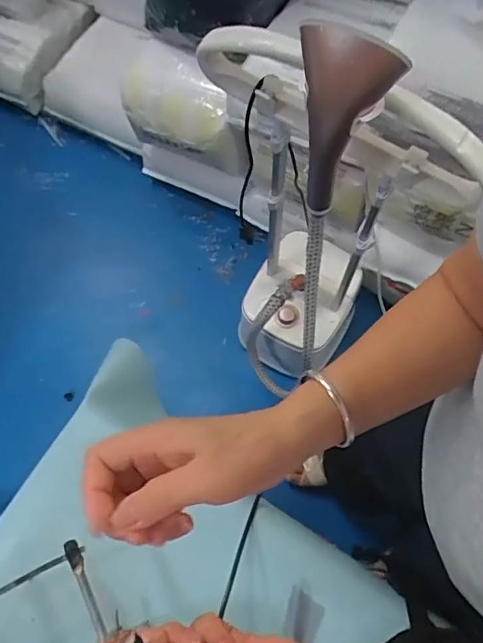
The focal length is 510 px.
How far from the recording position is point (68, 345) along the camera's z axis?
137.6cm

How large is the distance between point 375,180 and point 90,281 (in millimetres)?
819

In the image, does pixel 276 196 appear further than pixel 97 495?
Yes

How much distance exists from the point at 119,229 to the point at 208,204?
26.0 cm

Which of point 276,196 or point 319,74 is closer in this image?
point 319,74

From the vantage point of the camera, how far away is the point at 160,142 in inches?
48.92

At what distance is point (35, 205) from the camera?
1.469 meters

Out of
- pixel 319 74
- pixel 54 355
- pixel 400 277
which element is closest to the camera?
pixel 319 74

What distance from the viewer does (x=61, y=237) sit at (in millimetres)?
1465

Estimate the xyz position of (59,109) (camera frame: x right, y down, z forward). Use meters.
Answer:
(-0.501, -0.585, 1.423)

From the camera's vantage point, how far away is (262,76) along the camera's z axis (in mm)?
691

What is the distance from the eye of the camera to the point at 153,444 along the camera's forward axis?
31.0cm

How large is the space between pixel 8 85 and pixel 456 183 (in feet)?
3.992

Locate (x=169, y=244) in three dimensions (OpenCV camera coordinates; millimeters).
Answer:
(-201, -217, 1449)

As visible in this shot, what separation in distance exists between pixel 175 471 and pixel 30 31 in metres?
1.311

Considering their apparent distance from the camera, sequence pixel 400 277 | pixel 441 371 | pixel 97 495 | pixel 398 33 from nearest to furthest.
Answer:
1. pixel 97 495
2. pixel 441 371
3. pixel 398 33
4. pixel 400 277

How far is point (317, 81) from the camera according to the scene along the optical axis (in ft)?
1.838

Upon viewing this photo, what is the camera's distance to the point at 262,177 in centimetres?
131.1

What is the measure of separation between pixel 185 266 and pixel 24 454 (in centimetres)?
65.8

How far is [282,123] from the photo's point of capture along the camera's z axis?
0.727 m

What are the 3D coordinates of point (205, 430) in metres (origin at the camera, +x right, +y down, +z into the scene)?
(-0.022, 0.066, 0.315)

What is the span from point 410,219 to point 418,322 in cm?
73.6

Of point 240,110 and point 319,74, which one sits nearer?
point 319,74
